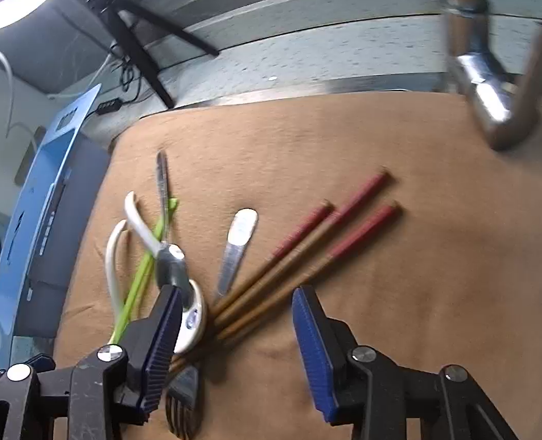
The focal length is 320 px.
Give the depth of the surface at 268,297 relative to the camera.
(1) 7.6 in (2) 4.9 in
1
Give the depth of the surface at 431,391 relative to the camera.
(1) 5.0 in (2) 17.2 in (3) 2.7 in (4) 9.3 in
3
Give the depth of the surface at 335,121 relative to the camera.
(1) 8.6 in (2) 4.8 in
1
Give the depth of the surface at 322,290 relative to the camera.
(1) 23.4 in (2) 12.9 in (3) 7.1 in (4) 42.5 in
3
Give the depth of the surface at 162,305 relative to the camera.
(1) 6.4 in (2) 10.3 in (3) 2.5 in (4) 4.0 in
4
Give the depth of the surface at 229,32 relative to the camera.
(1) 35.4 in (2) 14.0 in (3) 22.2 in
2
